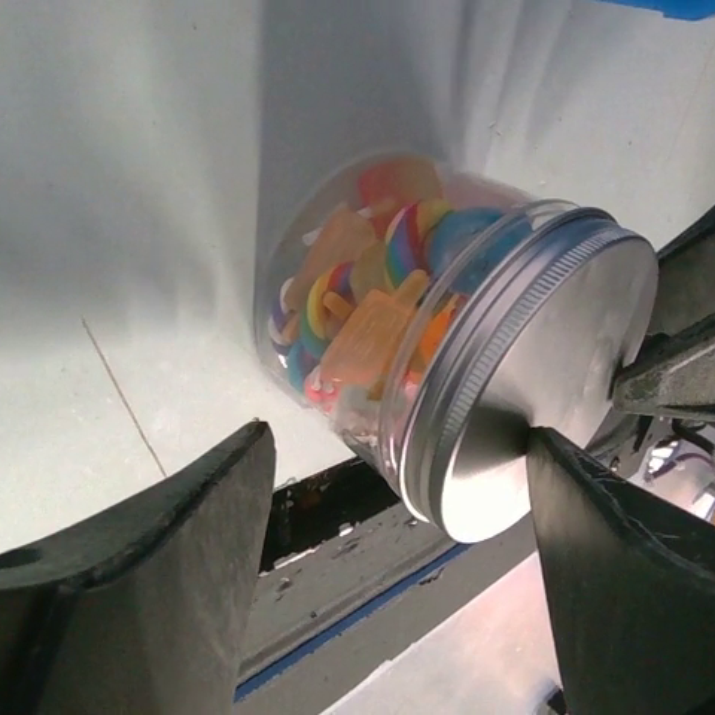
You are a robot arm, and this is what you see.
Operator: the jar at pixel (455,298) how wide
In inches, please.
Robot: ~2.7 in
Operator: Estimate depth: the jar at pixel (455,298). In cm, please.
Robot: ~12.4 cm
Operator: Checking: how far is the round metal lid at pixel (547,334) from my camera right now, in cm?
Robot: ~12.9 cm
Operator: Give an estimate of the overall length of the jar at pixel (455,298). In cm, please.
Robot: ~9.6 cm
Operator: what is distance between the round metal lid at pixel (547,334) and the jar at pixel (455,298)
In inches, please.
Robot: ~0.8 in
